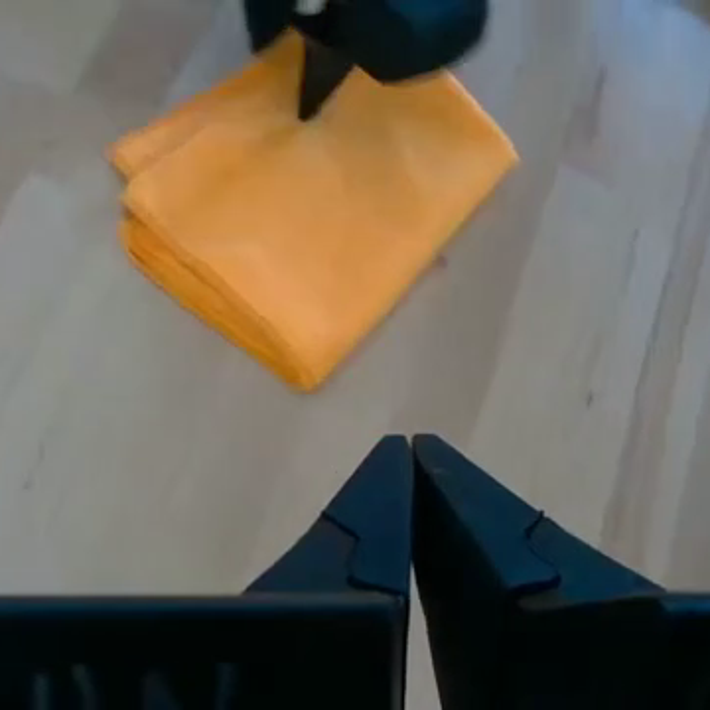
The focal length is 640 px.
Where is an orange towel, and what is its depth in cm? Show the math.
Pixel: (294, 215)
Edge pixels: (206, 95), (417, 275)
Size in the image = sqrt((417 - 206)**2 + (275 - 95)**2) = 277 px
True size ~ 16.0 cm
Depth = focal length * true size / size in the image = 640 * 16.0 / 277 = 37.0 cm
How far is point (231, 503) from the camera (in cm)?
33.1
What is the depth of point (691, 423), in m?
0.404
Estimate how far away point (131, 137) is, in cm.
35.3
